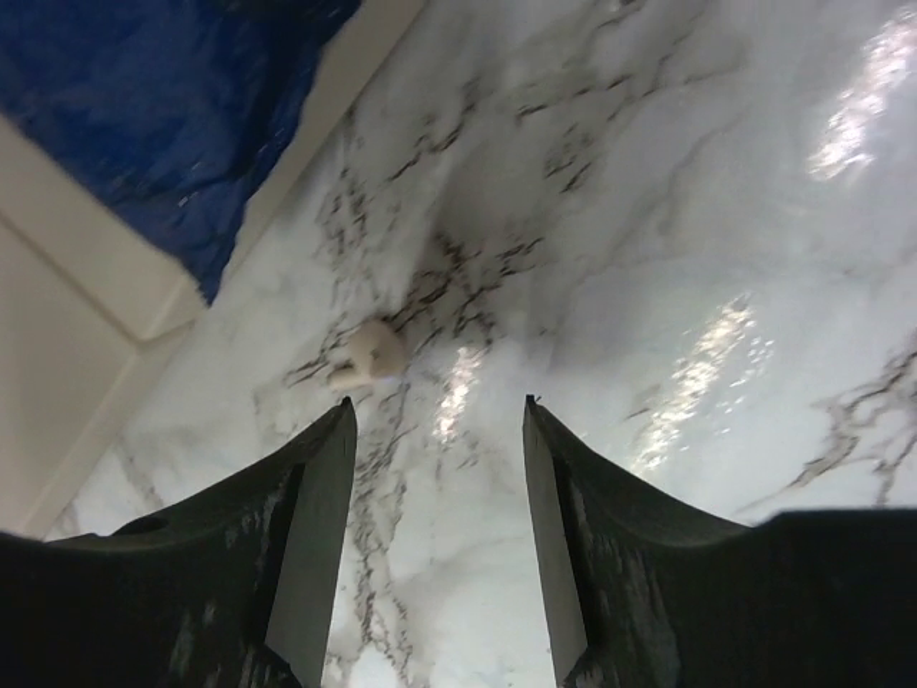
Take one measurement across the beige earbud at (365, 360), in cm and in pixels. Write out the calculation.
Real size ≈ 1.6 cm
Edge pixels: (356, 331), (372, 383)
Apparent size = √((372 − 356)² + (383 − 331)²) = 54 px
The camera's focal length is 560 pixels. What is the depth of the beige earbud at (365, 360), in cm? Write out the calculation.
Depth = focal length × real size ÷ apparent size = 560 × 1.6 ÷ 54 = 16.6 cm
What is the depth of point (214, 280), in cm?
14.0
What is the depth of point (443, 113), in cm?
14.1
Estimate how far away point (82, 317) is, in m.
0.164
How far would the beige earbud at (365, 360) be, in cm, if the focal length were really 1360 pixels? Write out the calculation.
Depth = focal length × real size ÷ apparent size = 1360 × 1.6 ÷ 54 = 40.3 cm
